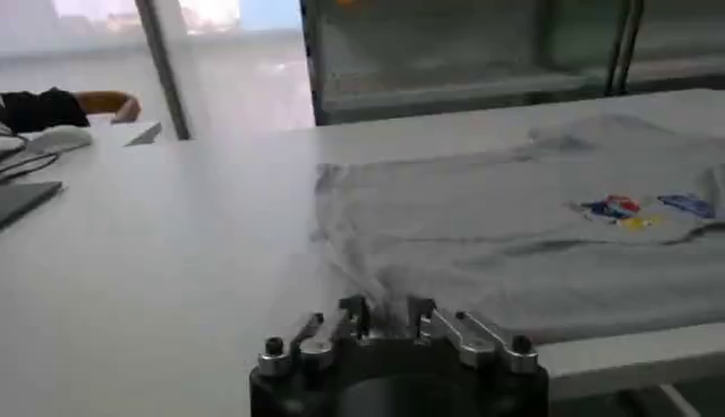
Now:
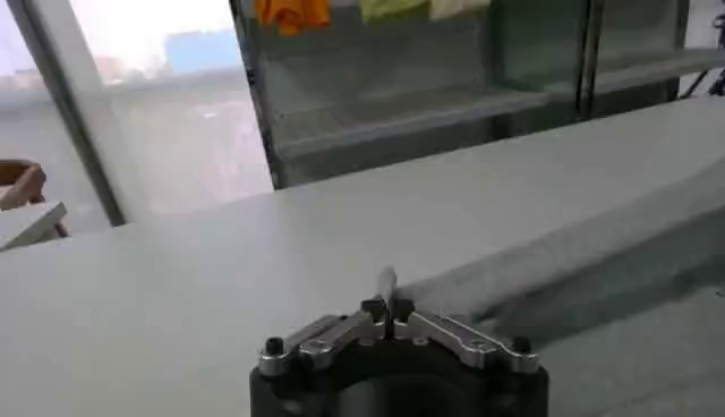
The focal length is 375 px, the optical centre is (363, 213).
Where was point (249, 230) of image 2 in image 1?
[287, 149]
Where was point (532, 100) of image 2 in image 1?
[566, 83]
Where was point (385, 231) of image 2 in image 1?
[377, 158]
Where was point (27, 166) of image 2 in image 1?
[125, 97]
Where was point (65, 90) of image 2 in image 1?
[157, 35]
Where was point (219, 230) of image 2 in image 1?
[266, 147]
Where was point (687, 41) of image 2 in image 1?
out of view
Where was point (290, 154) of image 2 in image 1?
[335, 108]
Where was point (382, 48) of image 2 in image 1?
[433, 20]
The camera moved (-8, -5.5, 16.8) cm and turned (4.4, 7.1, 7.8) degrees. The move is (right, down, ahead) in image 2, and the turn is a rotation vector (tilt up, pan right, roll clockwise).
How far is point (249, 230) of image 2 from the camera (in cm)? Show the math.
Same point in image 1: (287, 149)
Lens distortion: small
With the camera's turn undone = (287, 149) rotated by (-4.4, -7.1, -7.8) degrees = (232, 191)
Shift in y = 191 - 230 = -39 px
Pixels from centre = 191 - 213 = -22 px
Depth = (focal length * move down - pixels from centre * move ahead) / shift = (375 * (-5.5) - (-22) * 16.8) / (-39) = (-2062.5 - (-369.6)) / (-39) = -1692.9 / (-39) = 43.4 cm
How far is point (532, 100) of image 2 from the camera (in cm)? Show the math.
Same point in image 1: (566, 83)
Lens distortion: small
With the camera's turn undone = (566, 83) rotated by (-4.4, -7.1, -7.8) degrees = (490, 99)
Shift in x = 490 - 532 = -42 px
Pixels from centre = 490 - 363 = 127 px
Depth = (focal length * move right - pixels from centre * move ahead) / shift = (375 * (-8) - 127 * 16.8) / (-42) = (-3000 - 2133.6) / (-42) = -5133.6 / (-42) = 122.2 cm
